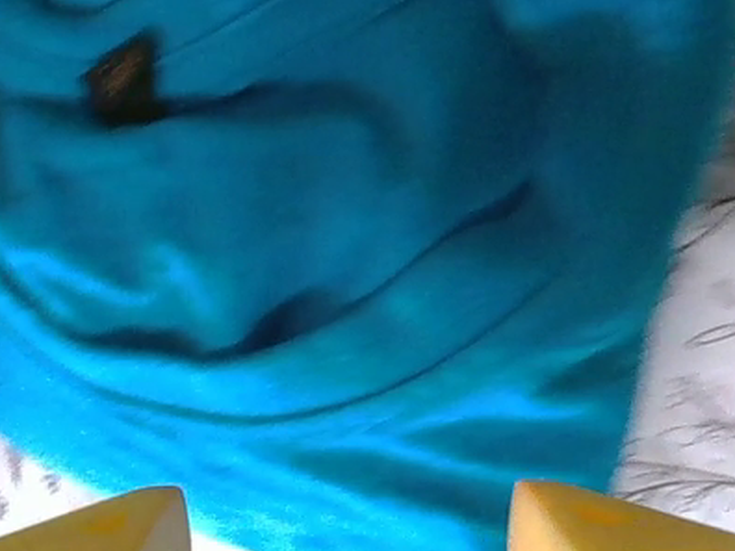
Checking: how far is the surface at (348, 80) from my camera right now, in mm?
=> ~113 mm
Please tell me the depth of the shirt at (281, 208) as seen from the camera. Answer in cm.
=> ~12.3 cm
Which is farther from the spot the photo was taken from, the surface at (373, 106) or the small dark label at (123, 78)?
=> the small dark label at (123, 78)
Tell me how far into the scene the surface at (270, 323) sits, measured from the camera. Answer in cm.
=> ~13.1 cm
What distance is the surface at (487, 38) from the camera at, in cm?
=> ~10.3 cm
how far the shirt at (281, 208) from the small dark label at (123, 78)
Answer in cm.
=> ~4.2 cm
